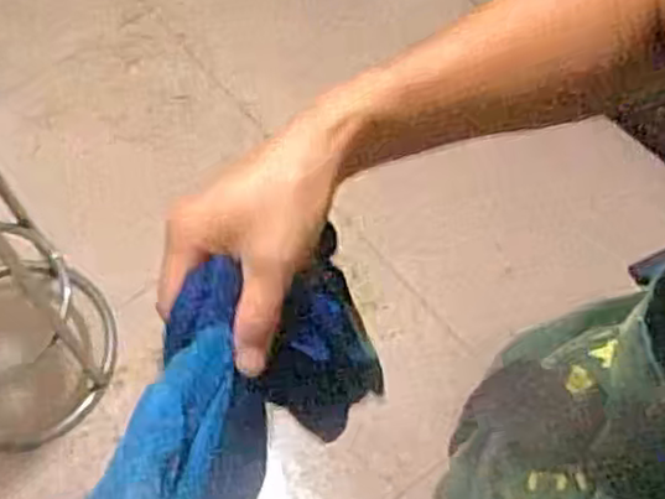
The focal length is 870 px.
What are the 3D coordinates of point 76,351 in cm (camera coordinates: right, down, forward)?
(-45.0, 17.8, 149.7)

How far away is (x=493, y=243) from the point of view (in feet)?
5.215

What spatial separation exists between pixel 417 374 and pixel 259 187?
1.158 metres

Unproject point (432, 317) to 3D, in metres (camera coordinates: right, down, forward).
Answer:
(0.177, 0.122, 1.584)

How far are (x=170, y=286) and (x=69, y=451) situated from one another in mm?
1128

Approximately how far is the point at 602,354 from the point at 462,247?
42.92 inches

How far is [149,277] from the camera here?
164.3 cm

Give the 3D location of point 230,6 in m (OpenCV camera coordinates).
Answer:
(-0.246, -0.583, 2.078)

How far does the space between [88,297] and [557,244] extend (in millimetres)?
857

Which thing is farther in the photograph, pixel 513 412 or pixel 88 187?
pixel 88 187

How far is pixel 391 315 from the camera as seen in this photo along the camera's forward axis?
1.569 metres

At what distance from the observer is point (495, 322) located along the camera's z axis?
159.7cm

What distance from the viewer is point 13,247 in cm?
155.0

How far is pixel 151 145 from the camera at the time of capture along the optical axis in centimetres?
176.3

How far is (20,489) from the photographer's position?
4.633 feet

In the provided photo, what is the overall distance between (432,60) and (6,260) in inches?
49.46

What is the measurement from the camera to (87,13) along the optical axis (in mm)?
1801

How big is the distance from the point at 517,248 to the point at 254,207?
1206 mm

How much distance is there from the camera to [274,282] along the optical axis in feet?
1.498
